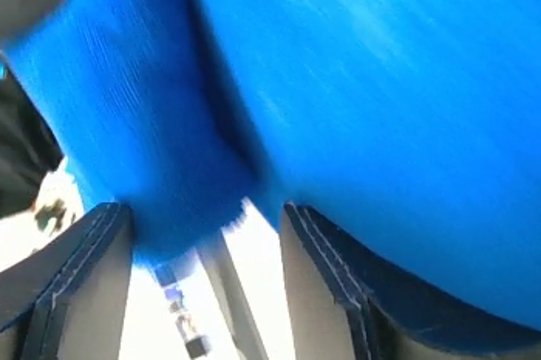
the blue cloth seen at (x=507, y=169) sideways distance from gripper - 0.040 metres right
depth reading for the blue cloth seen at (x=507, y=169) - 0.076 metres
